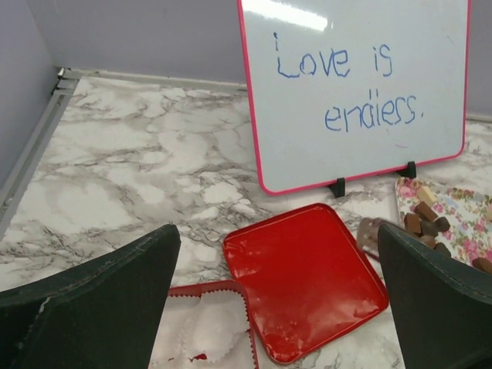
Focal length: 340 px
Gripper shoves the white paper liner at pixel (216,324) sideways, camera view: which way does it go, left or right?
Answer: left
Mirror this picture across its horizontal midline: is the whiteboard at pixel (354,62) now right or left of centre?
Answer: right
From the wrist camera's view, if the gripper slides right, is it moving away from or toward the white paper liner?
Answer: away from
